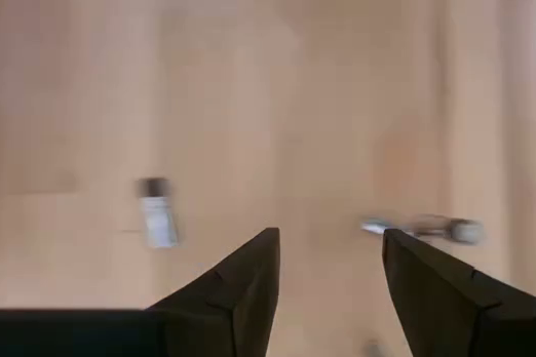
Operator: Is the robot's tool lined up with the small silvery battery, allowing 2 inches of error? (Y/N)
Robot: N.
